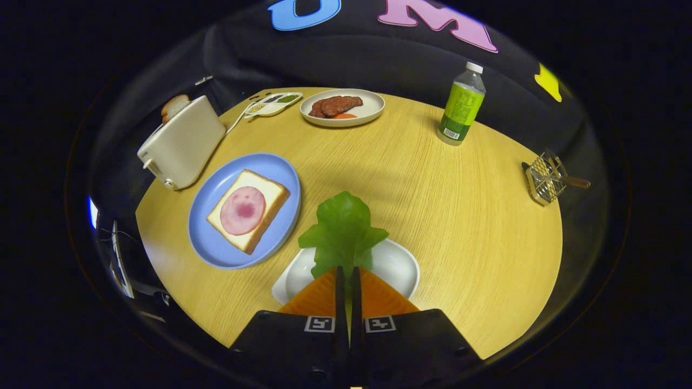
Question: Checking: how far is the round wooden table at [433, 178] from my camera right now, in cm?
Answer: Its depth is about 25.8 cm.

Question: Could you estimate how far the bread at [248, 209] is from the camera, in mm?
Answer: Estimated at 213 mm.

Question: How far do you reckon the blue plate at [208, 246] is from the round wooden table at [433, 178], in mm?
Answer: Roughly 372 mm.

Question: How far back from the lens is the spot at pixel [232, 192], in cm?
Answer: It's roughly 23.3 cm from the lens.

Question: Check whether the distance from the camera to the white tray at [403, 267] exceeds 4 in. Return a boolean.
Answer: True

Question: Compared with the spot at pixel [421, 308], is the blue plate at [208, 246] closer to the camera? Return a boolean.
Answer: False

